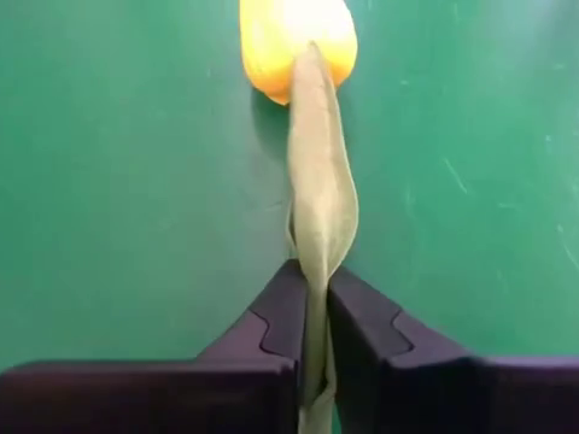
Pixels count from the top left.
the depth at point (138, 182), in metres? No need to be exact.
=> It's about 0.12 m away.
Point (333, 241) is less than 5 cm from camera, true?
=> no
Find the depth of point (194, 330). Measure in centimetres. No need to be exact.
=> Estimated at 11 cm.
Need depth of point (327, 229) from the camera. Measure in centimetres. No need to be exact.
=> Somewhere near 10 cm.
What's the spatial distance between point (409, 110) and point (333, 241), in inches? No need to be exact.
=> About 2 in.
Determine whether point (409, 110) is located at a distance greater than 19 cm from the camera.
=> no
